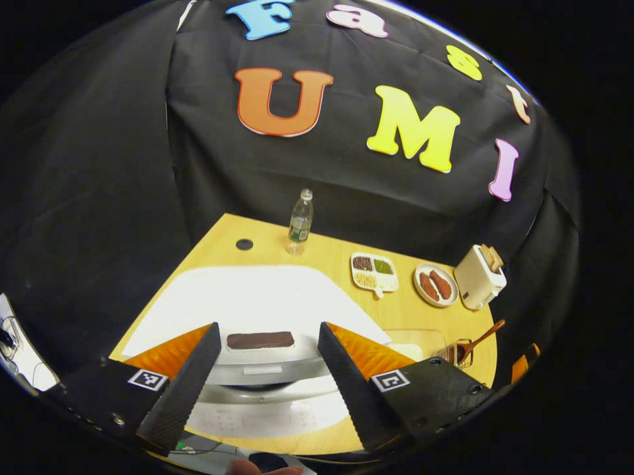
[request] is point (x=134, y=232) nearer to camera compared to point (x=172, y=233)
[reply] yes
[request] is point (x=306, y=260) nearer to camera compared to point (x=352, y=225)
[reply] yes
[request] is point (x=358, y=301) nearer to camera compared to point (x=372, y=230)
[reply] yes
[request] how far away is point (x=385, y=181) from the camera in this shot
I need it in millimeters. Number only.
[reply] 673
